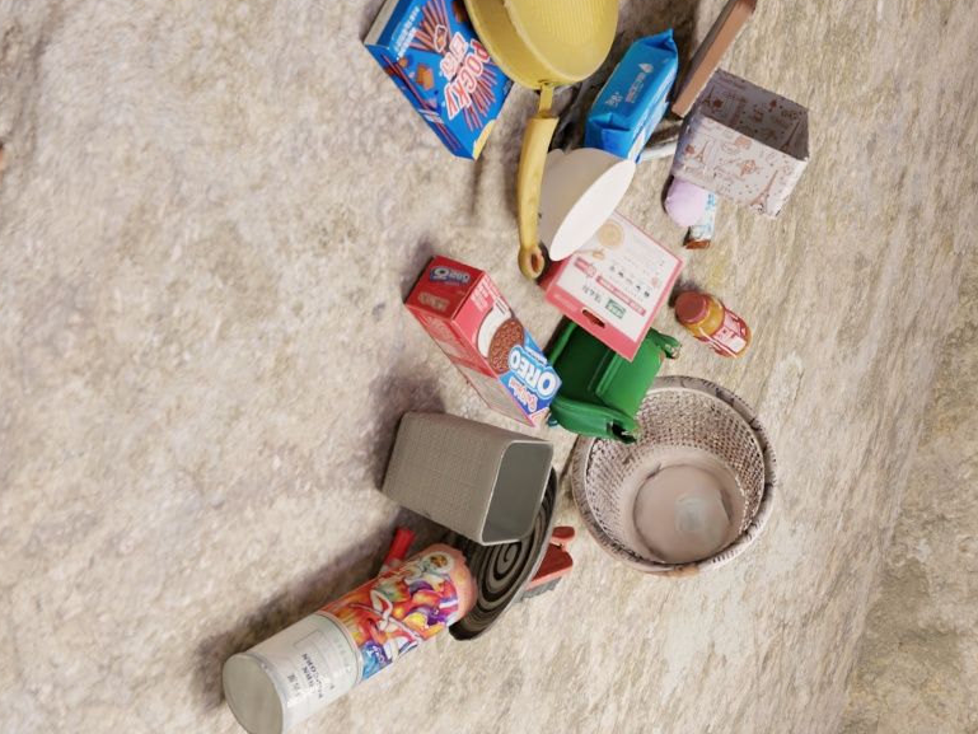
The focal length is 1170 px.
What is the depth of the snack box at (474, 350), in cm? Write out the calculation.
Edge pixels: (425, 265), (547, 414)
Physical span ≈ 17.3 cm
Span in the image = √((547 − 425)² + (414 − 265)²) = 193 px
Depth = focal length × physical span ÷ span in the image = 1170 × 17.3 ÷ 193 = 104.9 cm
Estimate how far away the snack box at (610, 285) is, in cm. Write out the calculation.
Edge pixels: (553, 263), (647, 333)
Physical span ≈ 11.7 cm
Span in the image = √((647 − 553)² + (333 − 263)²) = 117 px
Depth = focal length × physical span ÷ span in the image = 1170 × 11.7 ÷ 117 = 117.0 cm
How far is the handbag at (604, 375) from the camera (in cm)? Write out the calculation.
Edge pixels: (548, 353), (679, 353)
Physical span ≈ 13.5 cm
Span in the image = 679 − 548 = 131 px
Depth = focal length × physical span ÷ span in the image = 1170 × 13.5 ÷ 131 = 120.6 cm
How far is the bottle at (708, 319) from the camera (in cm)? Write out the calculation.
Edge pixels: (677, 295), (745, 349)
Physical span ≈ 11.2 cm
Span in the image = √((745 − 677)² + (349 − 295)²) = 87 px
Depth = focal length × physical span ÷ span in the image = 1170 × 11.2 ÷ 87 = 150.6 cm
